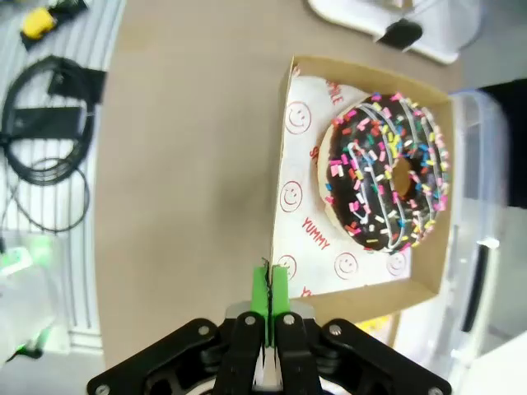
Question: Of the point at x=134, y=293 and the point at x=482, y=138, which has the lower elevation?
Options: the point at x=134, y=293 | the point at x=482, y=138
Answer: the point at x=134, y=293

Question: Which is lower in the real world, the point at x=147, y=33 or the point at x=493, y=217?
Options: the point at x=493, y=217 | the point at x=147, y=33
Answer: the point at x=147, y=33

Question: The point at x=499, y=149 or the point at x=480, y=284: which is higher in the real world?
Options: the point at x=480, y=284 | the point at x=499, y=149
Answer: the point at x=480, y=284

